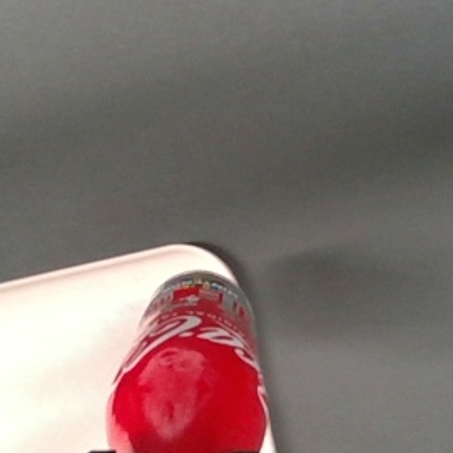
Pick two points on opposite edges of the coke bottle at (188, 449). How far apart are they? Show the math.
Real size ≈ 3.8 cm
Edges: (110, 448), (259, 450)
Size in the image = √((259 - 110)² + (450 - 448)²) = 149 px
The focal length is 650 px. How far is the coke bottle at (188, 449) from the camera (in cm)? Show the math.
Distance = focal length × real size / size in the image = 650 × 3.8 / 149 = 16.6 cm
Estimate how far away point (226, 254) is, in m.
0.38
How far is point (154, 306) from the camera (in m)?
0.24
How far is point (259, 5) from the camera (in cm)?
36.3
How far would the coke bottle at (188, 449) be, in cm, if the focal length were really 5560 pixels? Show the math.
Distance = focal length × real size / size in the image = 5560 × 3.8 / 149 = 141.8 cm
